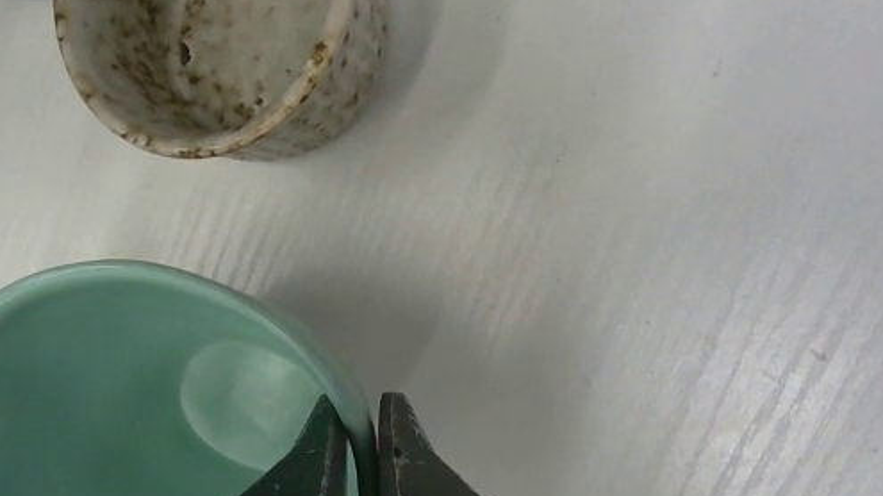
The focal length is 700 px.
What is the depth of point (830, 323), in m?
0.151
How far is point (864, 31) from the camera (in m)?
0.145
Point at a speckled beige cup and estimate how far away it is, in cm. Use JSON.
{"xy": [220, 4], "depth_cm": 18.1}
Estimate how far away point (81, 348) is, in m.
0.157
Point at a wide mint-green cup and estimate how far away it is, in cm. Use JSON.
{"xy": [113, 396], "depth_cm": 17.0}
